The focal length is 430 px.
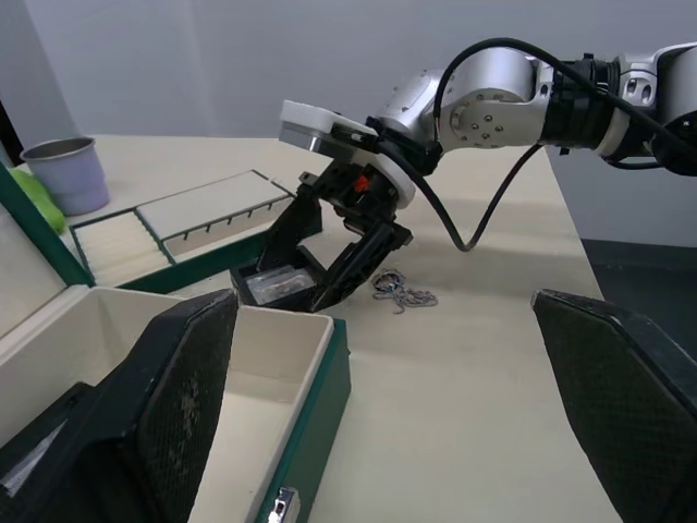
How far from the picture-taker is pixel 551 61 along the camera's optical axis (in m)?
0.27

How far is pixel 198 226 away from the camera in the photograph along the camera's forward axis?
17.88 inches

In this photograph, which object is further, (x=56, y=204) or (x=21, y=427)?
(x=56, y=204)

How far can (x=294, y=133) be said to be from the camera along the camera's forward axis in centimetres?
27.2

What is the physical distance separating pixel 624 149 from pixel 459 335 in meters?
0.17

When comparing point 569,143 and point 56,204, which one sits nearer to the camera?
point 569,143

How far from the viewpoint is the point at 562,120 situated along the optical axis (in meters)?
0.28

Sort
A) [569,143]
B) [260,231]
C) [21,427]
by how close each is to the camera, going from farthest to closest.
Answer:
[260,231] > [569,143] > [21,427]

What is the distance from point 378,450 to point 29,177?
0.49 meters

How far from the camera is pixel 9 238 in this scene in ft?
0.80

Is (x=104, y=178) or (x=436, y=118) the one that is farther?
(x=104, y=178)

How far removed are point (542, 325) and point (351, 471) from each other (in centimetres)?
16.3

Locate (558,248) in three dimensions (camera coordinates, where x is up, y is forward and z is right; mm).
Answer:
(11, 377, 184)

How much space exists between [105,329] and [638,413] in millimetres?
293

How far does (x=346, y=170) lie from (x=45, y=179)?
1.303 ft

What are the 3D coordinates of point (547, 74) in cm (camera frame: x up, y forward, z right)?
(12.2, 27.7, 13.0)

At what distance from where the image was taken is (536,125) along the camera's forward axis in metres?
0.29

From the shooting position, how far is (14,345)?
23.0 centimetres

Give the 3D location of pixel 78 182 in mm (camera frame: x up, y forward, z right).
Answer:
(95, 506, -322)

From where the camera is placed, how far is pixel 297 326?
9.14 inches

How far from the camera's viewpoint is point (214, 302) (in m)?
0.09

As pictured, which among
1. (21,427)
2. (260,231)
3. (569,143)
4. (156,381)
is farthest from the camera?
(260,231)

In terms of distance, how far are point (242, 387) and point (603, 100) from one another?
291 millimetres
